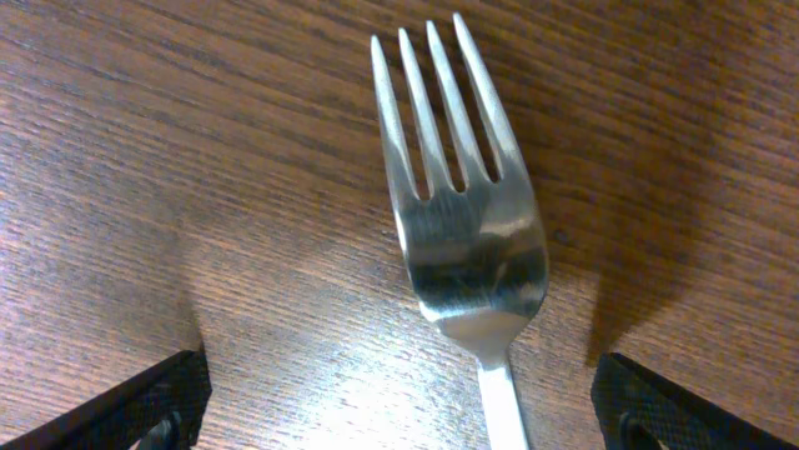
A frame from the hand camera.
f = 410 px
In the photo, does the fork appear to the left of the hand? True or false? Answer: false
What depth would a depth sensor at the camera report for the fork? Answer: 7.5 centimeters
